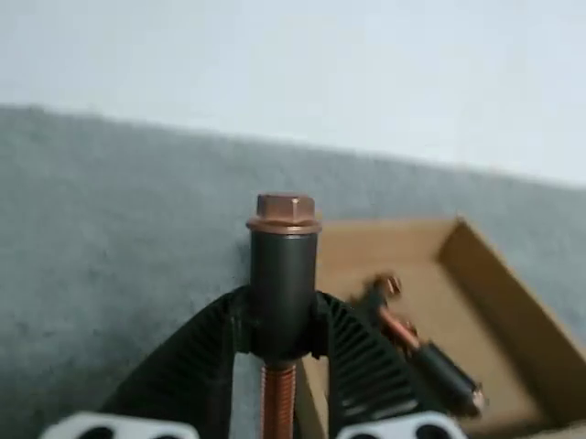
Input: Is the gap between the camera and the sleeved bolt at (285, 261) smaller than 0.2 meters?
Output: yes
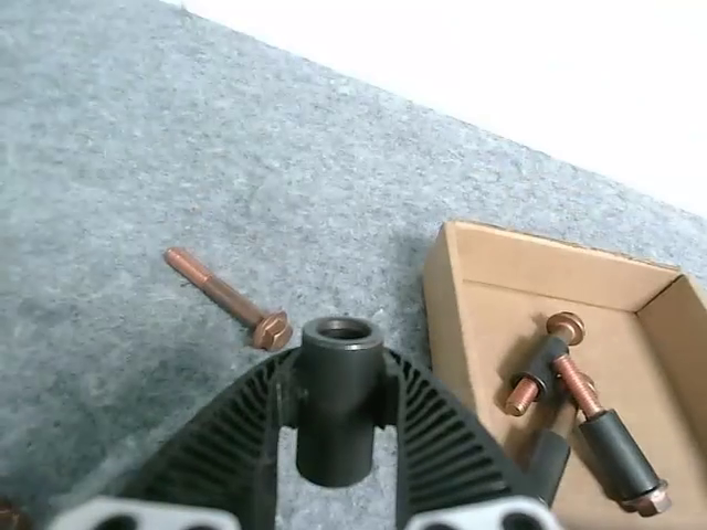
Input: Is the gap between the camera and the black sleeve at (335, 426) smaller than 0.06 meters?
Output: no
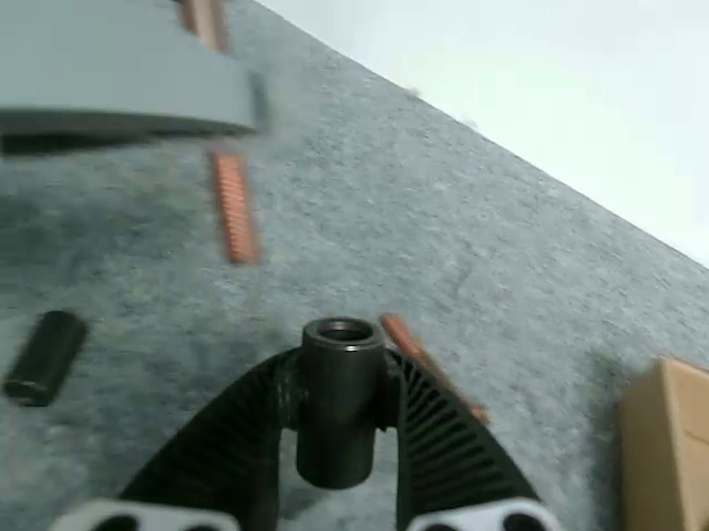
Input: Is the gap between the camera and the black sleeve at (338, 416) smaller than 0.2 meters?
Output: yes
